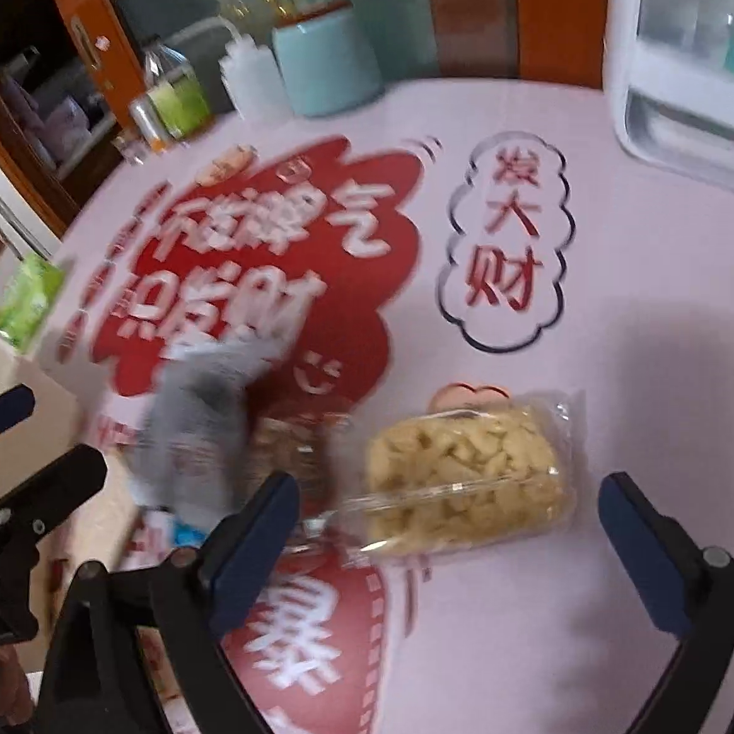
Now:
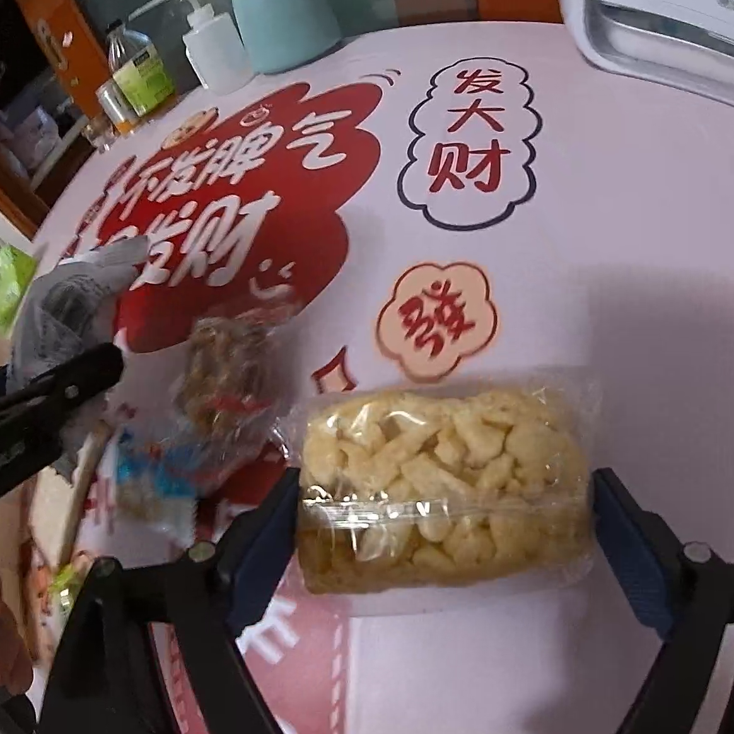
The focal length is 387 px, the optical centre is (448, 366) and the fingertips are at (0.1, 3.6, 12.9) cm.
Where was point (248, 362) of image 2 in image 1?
[311, 469]
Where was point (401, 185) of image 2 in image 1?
[440, 293]
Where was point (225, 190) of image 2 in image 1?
[267, 259]
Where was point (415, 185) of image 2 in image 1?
[453, 294]
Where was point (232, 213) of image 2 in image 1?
[275, 289]
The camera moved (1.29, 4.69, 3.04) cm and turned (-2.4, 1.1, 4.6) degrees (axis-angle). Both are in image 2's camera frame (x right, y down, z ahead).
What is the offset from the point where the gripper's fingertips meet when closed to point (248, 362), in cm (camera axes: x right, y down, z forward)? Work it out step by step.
Same point in image 1: (311, 469)
Lens distortion: too large to triangulate
Estimated depth ≈ 13.5 cm
Right of the camera ≈ -7.7 cm
Down from the camera ≈ -0.2 cm
From the fingertips = (right, down, depth) - fingertips = (-7.7, -0.2, 13.5) - (0.1, 3.6, 12.9) = (-7.8, -3.8, 0.6) cm
Between the fingers? no
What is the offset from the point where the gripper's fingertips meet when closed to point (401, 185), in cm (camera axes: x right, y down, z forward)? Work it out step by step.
Same point in image 1: (440, 293)
Lens distortion: too large to triangulate
Estimated depth ≈ 19.4 cm
Right of the camera ≈ -2.6 cm
Down from the camera ≈ -9.9 cm
From the fingertips = (right, down, depth) - fingertips = (-2.6, -9.9, 19.4) - (0.1, 3.6, 12.9) = (-2.7, -13.5, 6.5) cm
Between the fingers? no
